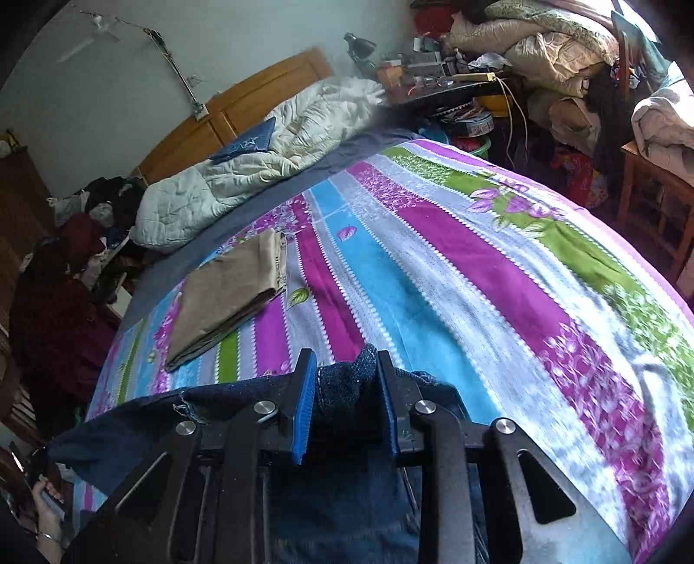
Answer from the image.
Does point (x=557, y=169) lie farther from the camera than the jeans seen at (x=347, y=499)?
Yes

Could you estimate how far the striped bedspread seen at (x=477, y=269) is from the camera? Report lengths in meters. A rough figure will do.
That's 0.31m.

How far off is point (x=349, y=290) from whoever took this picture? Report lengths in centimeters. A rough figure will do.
Somewhere near 39cm.

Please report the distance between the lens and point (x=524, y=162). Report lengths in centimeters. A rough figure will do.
Close to 98cm.

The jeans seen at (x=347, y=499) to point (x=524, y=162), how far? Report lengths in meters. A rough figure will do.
It comes to 1.43m.

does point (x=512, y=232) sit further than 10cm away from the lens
Yes

